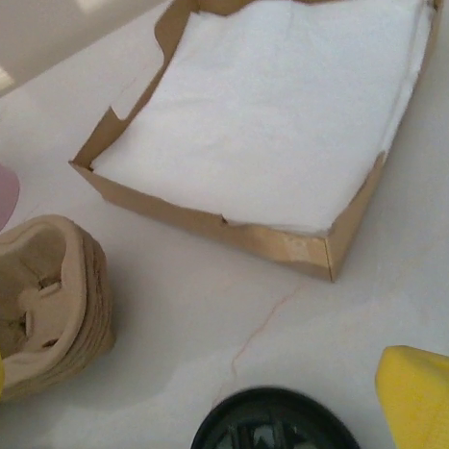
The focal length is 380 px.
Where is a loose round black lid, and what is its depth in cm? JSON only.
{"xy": [277, 430], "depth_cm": 17.5}
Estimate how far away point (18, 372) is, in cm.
20.1
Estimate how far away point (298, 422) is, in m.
0.175
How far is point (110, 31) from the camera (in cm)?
47.7
